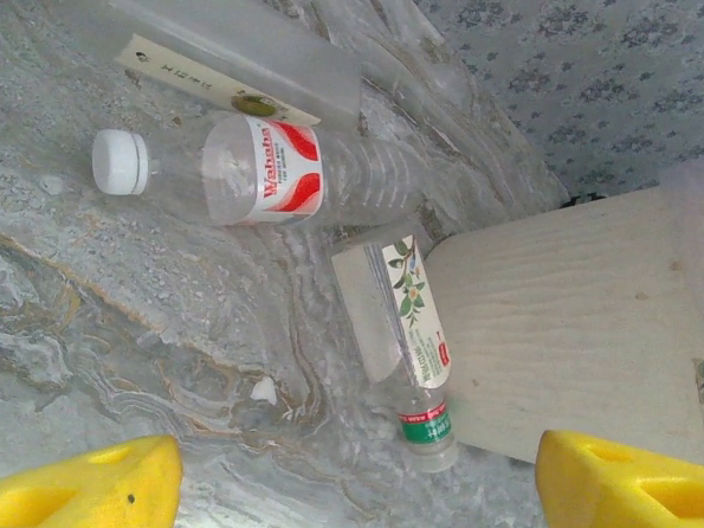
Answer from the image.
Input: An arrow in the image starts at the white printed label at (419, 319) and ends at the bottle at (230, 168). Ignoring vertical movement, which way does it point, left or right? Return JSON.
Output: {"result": "left"}
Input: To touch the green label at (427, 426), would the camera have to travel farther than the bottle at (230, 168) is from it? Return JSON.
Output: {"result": "yes"}
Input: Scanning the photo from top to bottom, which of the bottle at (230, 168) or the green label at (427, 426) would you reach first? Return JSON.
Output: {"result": "the bottle"}
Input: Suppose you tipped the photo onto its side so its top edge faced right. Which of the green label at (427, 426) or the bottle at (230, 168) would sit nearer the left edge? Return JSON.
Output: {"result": "the green label"}
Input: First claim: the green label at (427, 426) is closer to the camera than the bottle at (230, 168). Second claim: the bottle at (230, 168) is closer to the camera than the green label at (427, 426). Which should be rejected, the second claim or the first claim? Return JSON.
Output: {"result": "the first claim"}
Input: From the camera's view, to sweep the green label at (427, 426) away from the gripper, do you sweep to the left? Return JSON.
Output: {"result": "no"}
